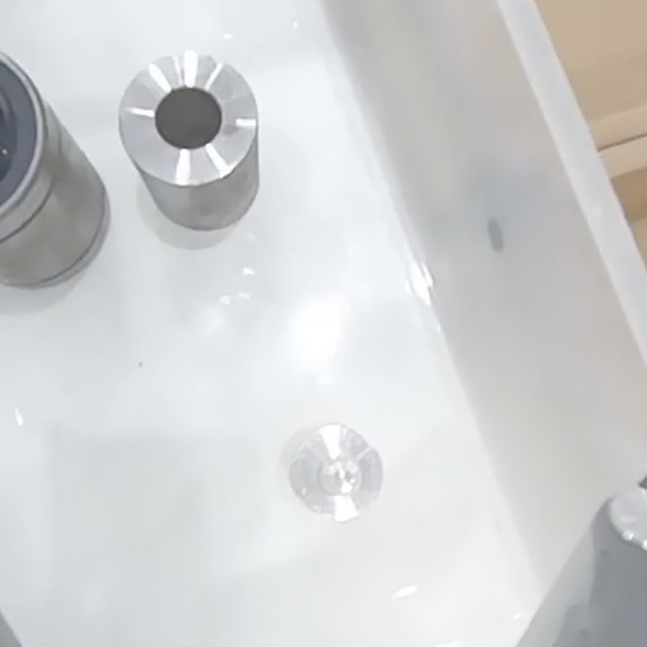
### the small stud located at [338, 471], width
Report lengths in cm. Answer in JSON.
{"answer_cm": 3.4}

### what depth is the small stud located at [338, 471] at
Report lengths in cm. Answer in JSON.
{"answer_cm": 22.6}

